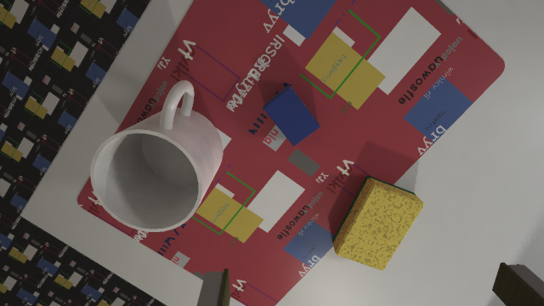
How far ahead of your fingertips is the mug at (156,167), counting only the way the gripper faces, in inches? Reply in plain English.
The approach-axis offset between the TCP and the mug at (156,167) is 9.0 in.

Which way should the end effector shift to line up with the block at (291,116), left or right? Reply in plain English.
For alignment with the block at (291,116), the direction of travel is left.

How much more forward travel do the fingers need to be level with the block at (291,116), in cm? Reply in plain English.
Along the gripper's pointing direction, the block at (291,116) lies ahead of the fingertips by 20.2 cm.

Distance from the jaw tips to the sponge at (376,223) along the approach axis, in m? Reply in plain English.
Projected onto the approach axis, the distance from the fingertips to the sponge at (376,223) comes to 0.192 m.

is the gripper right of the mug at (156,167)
yes

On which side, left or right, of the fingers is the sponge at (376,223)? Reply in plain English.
Relative to the end effector, the sponge at (376,223) falls on the right.

